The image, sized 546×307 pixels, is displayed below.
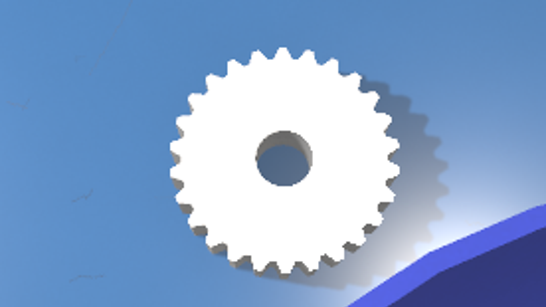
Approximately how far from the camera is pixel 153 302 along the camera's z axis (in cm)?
18.1

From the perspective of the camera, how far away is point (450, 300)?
139mm

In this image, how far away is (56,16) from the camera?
193 mm

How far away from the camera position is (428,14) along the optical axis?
0.640ft

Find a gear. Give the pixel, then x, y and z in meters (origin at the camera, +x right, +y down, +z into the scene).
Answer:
(297,121), at (0.005, -0.006, 0.177)

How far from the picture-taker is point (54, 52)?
0.629 feet
